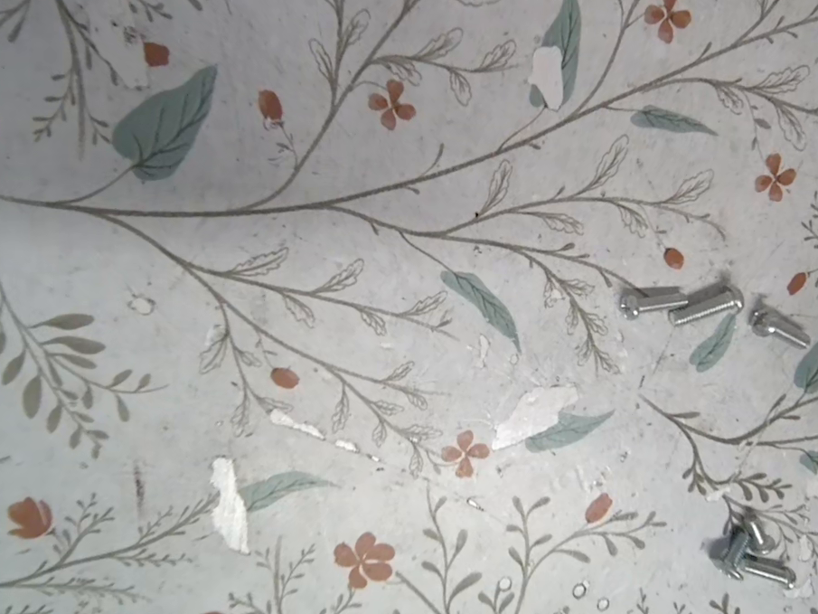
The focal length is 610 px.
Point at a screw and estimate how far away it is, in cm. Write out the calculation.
Position in the image: (719, 299)
Opposite edges: (668, 313), (740, 294)
Apparent span = √((740 − 668)² + (313 − 294)²) = 74 px
Real span ≈ 2.4 cm
Depth = focal length × real span / apparent span = 610 × 2.4 / 74 = 19.8 cm
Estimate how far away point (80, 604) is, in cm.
18.1
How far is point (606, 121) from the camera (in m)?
0.18
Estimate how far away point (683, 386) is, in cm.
20.9
